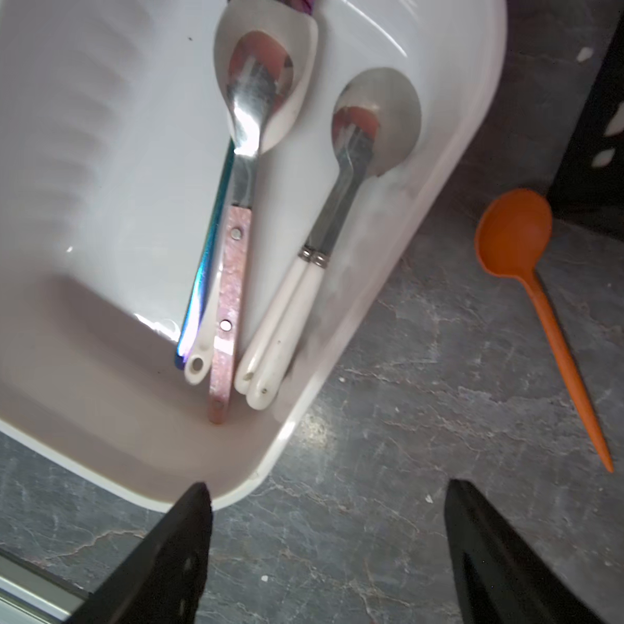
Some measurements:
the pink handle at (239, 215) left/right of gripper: left
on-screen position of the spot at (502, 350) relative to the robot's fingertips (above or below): above
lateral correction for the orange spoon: right by 9.5 cm
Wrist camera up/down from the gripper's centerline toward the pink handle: up
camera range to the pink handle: 17.4 cm
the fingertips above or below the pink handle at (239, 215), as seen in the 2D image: below
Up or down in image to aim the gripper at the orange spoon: up
